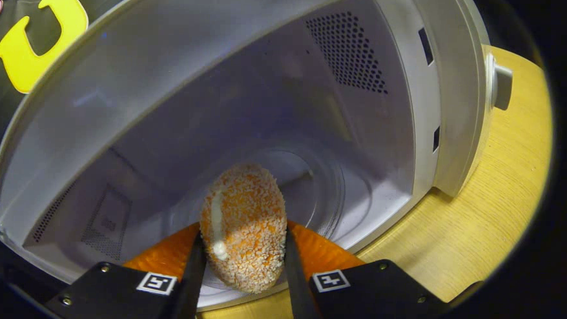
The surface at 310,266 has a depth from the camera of 9 centimeters.
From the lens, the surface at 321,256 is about 10 centimeters away.
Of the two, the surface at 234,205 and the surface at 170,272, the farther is the surface at 234,205.
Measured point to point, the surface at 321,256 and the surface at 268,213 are 4 centimeters apart.
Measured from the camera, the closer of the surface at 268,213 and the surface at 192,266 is the surface at 192,266.
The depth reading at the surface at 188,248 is 10 centimeters.
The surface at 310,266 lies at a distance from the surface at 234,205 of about 6 centimeters.
